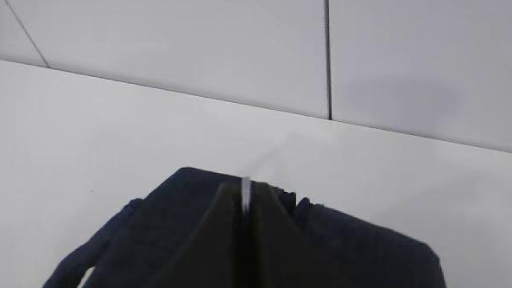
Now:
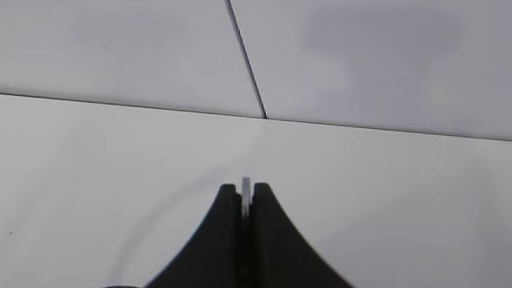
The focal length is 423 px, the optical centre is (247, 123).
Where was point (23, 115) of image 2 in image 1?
[111, 97]
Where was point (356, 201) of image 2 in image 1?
[413, 197]
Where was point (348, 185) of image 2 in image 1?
[406, 182]
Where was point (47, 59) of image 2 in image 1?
[145, 48]
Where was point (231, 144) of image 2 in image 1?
[298, 138]
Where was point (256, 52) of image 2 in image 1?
[338, 54]
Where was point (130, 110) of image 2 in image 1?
[207, 101]
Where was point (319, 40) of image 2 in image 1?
[399, 46]
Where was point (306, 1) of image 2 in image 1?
[395, 10]
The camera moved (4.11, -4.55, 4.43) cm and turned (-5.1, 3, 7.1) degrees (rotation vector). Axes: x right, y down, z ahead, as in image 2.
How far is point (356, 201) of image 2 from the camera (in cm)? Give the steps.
In image 1: (413, 197)
Lens distortion: small
Corrected for the turn = (413, 197) rotated by (5.1, -3, -7.1) degrees = (392, 139)
Disparity in y = 139 - 201 = -62 px
Pixels from centre = 139 - 123 = 16 px
Depth = (focal length * move down - pixels from centre * move ahead) / disparity = (423 * (-4.55) - 16 * 4.43) / (-62) = (-1924.65 - 70.88) / (-62) = -1995.53 / (-62) = 32.2 cm
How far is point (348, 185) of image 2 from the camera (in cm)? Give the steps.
In image 1: (406, 182)
Lens distortion: small
Corrected for the turn = (406, 182) rotated by (5.1, -3, -7.1) degrees = (384, 125)
Disparity in y = 125 - 185 = -60 px
Pixels from centre = 125 - 123 = 2 px
Depth = (focal length * move down - pixels from centre * move ahead) / disparity = (423 * (-4.55) - 2 * 4.43) / (-60) = (-1924.65 - 8.86) / (-60) = -1933.51 / (-60) = 32.2 cm
